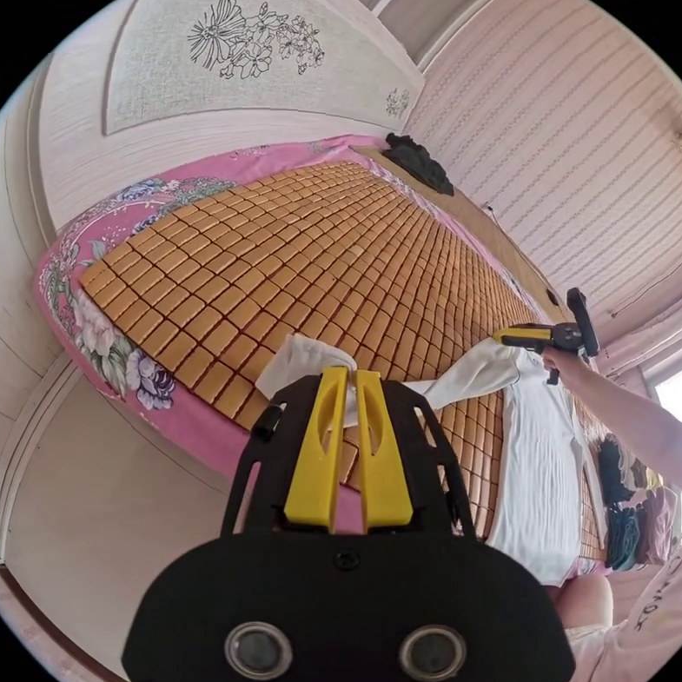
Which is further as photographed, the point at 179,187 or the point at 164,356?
the point at 179,187

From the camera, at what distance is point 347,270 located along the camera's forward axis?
1.404 feet

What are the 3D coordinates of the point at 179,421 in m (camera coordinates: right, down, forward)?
(-0.180, 0.083, 0.227)

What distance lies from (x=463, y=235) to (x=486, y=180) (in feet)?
3.564

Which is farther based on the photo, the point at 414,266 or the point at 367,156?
the point at 367,156

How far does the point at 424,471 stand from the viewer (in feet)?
0.218

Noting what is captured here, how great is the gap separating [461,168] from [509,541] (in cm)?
213.2

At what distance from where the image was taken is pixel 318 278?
15.17 inches

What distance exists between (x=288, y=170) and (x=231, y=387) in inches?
22.07

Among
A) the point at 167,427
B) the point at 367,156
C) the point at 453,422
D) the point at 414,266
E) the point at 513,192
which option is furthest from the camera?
the point at 513,192

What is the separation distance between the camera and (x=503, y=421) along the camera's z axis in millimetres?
407

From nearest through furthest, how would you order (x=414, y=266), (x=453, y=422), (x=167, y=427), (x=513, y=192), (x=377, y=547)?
1. (x=377, y=547)
2. (x=167, y=427)
3. (x=453, y=422)
4. (x=414, y=266)
5. (x=513, y=192)

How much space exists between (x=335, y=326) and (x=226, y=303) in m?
0.152

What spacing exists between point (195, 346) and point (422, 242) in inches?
24.78

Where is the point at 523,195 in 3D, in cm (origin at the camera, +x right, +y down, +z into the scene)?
(134.1, -115.5, 135.7)

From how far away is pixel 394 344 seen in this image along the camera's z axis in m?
0.389

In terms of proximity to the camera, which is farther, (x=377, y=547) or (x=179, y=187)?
(x=179, y=187)

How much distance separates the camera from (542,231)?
1.442m

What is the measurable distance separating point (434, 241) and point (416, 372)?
1.714ft

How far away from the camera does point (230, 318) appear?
28.5 cm

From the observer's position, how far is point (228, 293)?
300mm

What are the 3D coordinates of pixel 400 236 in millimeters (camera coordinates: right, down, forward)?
(149, -273, 598)

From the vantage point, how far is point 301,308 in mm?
340
